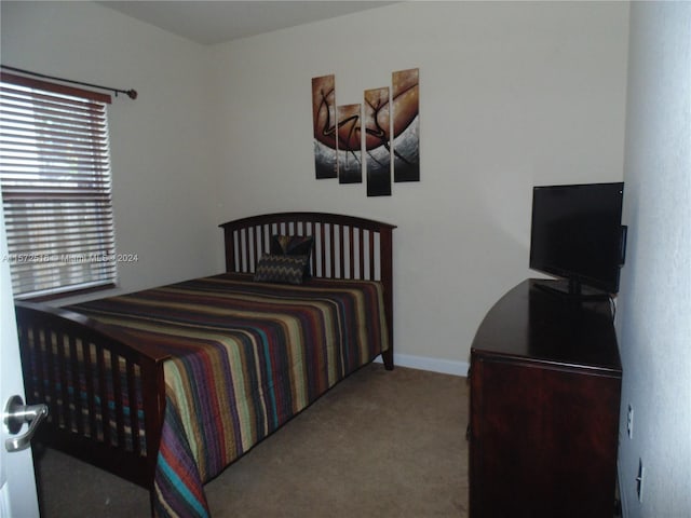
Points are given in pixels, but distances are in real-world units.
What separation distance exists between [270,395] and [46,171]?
2016 millimetres

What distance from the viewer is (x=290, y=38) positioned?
3.52 m

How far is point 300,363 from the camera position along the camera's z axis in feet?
7.52

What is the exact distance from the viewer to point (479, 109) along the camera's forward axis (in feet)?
9.57

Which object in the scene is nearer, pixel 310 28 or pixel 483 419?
pixel 483 419

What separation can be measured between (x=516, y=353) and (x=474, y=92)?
2075 mm

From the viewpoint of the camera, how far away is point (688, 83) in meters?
0.90

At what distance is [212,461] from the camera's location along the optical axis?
173cm

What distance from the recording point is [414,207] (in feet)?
10.5

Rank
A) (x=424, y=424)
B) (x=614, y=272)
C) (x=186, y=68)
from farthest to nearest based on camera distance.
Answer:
(x=186, y=68), (x=424, y=424), (x=614, y=272)

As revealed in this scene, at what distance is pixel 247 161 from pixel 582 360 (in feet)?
10.4

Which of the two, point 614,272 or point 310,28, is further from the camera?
point 310,28

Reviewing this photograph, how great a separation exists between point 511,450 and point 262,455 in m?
1.28

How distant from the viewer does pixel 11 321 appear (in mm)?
737

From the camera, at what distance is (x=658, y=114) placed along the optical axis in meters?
1.29

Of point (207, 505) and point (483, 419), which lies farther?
point (207, 505)

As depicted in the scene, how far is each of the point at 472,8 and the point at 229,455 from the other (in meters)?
2.87

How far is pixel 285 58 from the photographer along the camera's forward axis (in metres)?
3.56

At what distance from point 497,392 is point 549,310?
0.64 m

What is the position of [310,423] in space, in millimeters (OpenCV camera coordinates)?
(-193, 907, 2520)

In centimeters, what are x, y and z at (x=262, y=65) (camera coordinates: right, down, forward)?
(-66, -156, 367)

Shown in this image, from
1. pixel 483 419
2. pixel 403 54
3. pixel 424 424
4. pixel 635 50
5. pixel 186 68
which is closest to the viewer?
pixel 483 419

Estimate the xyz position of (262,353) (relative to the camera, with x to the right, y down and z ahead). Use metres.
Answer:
(-0.37, 0.42, 2.04)
